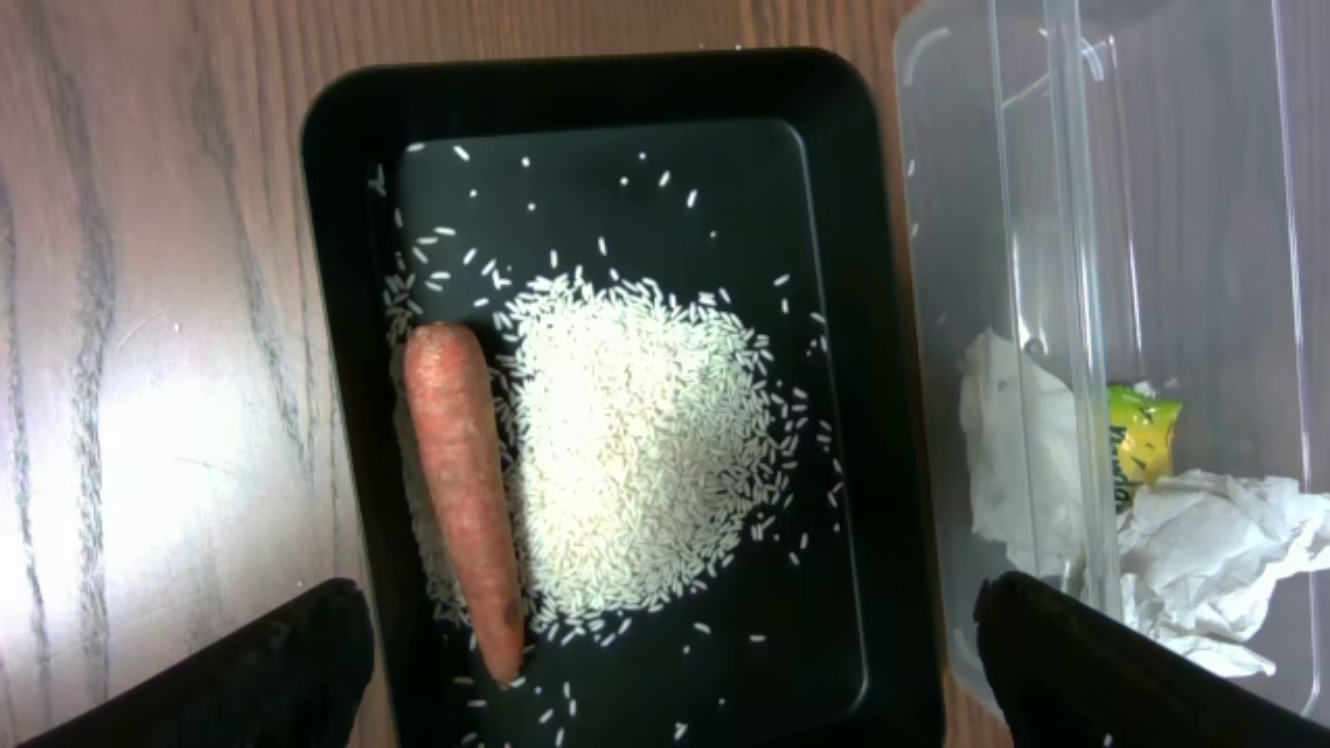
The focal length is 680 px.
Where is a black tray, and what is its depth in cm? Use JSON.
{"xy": [751, 121], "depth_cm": 26.5}
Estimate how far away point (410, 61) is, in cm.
23.8
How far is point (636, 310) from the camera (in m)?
0.257
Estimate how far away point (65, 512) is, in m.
0.220
